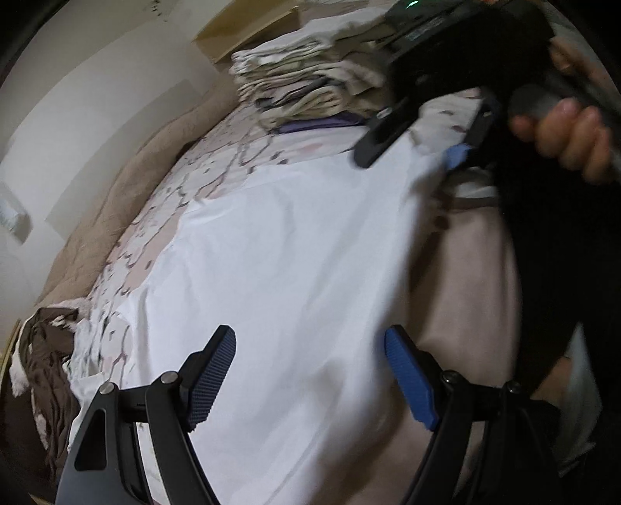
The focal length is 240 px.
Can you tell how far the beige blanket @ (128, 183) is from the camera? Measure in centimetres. 73.7 centimeters
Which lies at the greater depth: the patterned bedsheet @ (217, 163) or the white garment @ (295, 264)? the patterned bedsheet
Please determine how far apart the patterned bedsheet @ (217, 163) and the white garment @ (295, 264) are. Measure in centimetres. 49.1 centimeters
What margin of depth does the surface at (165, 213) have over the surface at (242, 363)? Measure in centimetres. 38.0 centimeters
